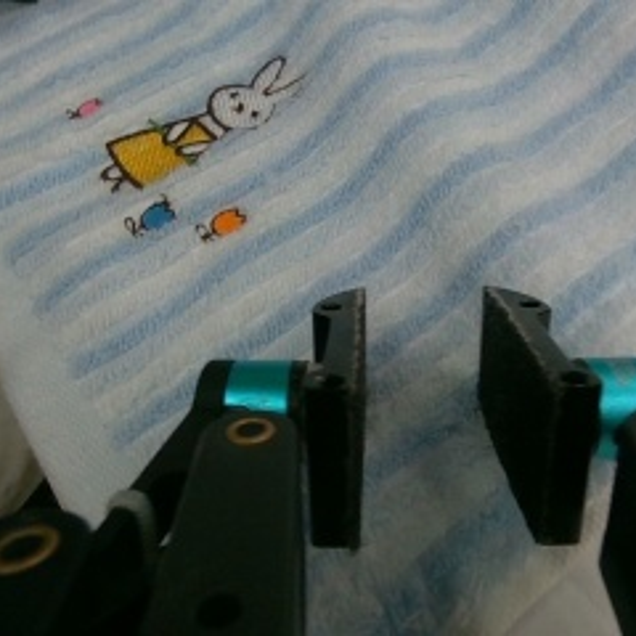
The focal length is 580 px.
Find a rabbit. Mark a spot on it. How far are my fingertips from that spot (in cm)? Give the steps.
Where the fingertips would meet: at (410, 351), depth ≈ 11.2 cm
Rabbit: at (149, 152), depth ≈ 17.8 cm
Ahead = object depth - fingertip depth = 17.8 - 11.2 = 6.6 cm
Right of the fingertips ≈ -7.5 cm
Down from the fingertips ≈ -5.8 cm
Distance = sqrt(ahead^2 + right^2 + down^2) = sqrt(6.6^2 + (-7.5)^2 + (-5.8)^2) = 11.6 cm
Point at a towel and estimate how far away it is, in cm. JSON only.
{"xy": [189, 165], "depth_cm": 17.6}
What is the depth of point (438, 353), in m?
0.137
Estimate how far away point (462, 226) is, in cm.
15.2
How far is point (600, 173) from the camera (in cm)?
16.1
